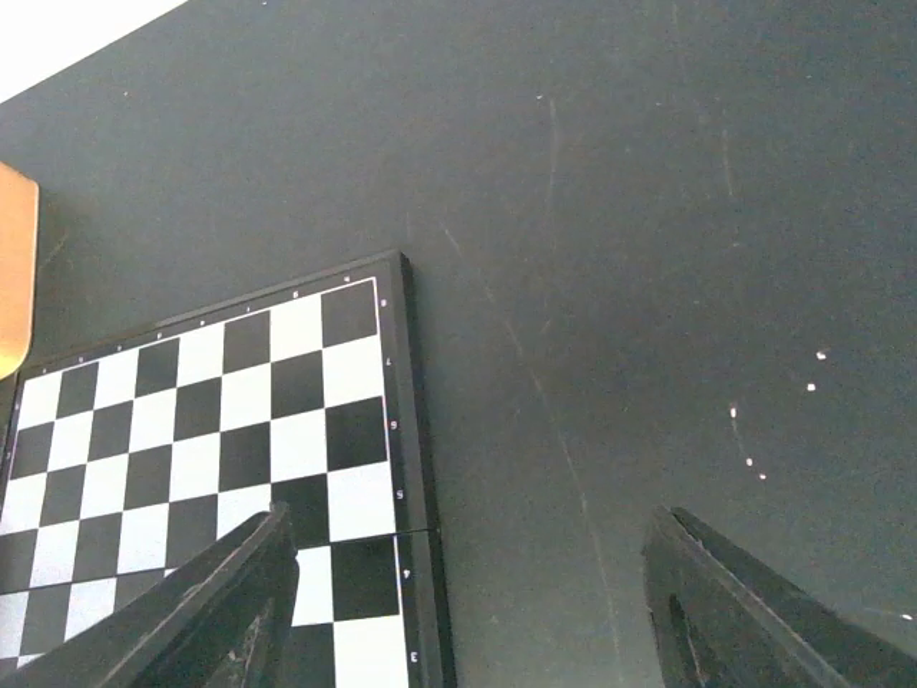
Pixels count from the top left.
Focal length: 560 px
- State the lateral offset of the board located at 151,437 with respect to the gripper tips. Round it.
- Left: 0.17 meters.
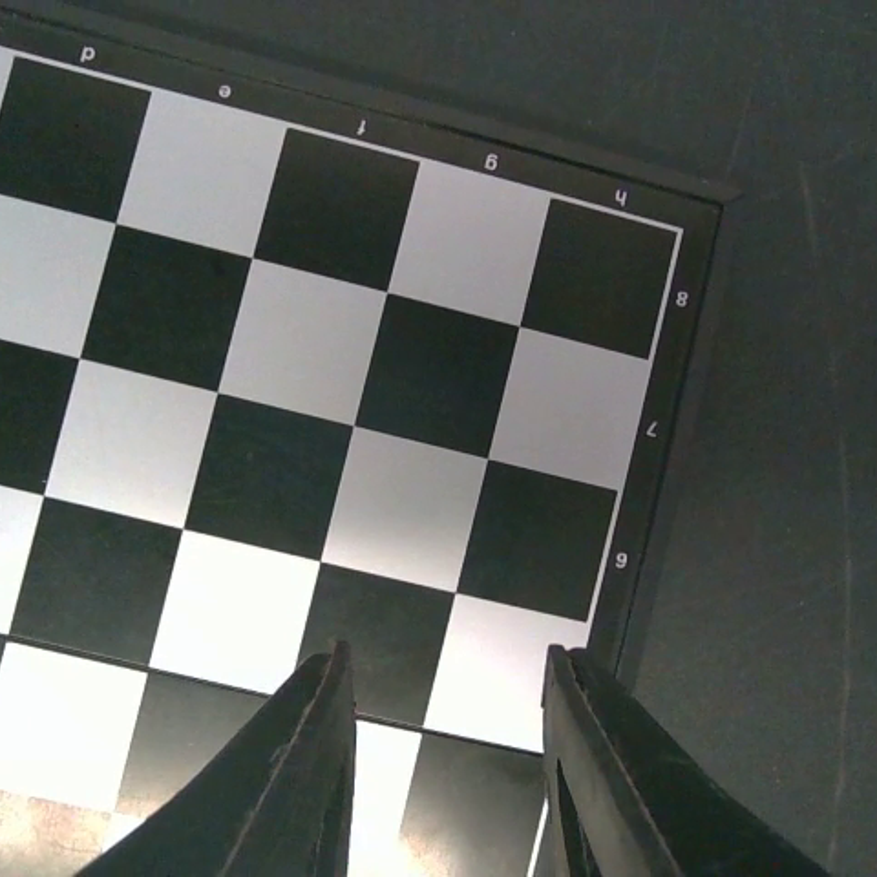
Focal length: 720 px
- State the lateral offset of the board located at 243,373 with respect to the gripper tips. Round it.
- Left: 0.05 meters.
